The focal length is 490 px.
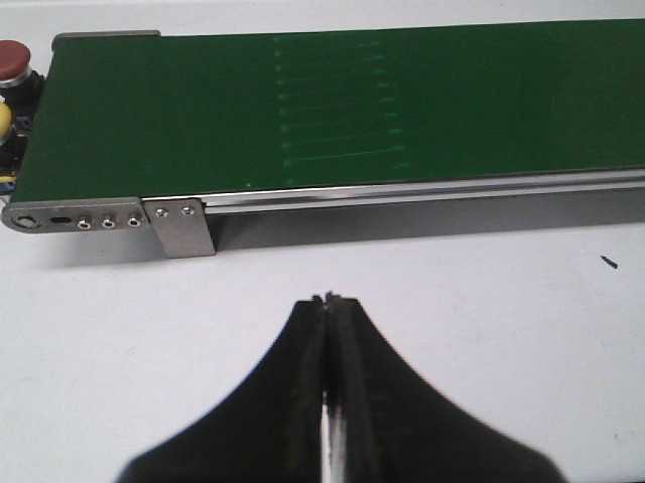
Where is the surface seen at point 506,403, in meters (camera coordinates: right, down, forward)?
(0.113, 0.114, 0.308)

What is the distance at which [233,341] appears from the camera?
1.055ft

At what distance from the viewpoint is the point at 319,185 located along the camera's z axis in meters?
0.31

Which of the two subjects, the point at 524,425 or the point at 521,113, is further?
the point at 521,113

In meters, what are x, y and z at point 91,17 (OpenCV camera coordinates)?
(-0.228, -0.199, 0.491)

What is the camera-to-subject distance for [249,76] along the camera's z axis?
1.167 ft

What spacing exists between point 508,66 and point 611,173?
108mm

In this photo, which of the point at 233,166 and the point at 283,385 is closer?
the point at 283,385

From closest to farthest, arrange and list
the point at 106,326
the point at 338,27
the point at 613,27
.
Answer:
the point at 106,326
the point at 613,27
the point at 338,27

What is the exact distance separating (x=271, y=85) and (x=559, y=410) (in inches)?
11.19

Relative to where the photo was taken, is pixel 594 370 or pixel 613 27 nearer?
pixel 594 370

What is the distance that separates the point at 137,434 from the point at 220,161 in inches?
6.65

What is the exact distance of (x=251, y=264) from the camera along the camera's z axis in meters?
0.35

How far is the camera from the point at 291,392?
2.98 inches

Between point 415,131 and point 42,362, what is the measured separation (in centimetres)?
28.0

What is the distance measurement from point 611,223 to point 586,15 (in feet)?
0.86

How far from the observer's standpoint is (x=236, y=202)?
0.31 metres

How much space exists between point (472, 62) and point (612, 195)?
15.8 centimetres

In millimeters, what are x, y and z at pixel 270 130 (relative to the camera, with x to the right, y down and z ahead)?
(-35, -59, 329)

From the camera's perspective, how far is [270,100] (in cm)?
34.4

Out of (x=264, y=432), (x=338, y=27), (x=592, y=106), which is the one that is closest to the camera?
(x=264, y=432)

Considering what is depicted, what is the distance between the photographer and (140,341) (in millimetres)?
319

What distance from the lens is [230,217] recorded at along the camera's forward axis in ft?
1.22
